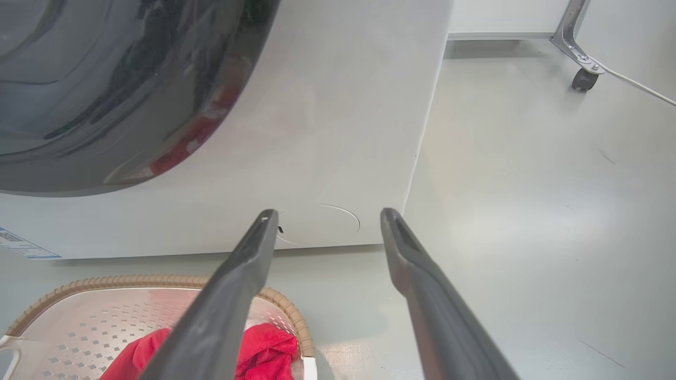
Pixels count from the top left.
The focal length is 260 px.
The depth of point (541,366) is twenty-nine centimetres.
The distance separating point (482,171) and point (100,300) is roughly sixty-one centimetres.
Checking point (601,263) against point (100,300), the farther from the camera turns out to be point (601,263).
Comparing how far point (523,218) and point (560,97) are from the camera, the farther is point (560,97).
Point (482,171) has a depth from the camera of forty-nine centimetres.
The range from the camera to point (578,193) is forty-four centimetres.
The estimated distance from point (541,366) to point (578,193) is thirty-one centimetres.
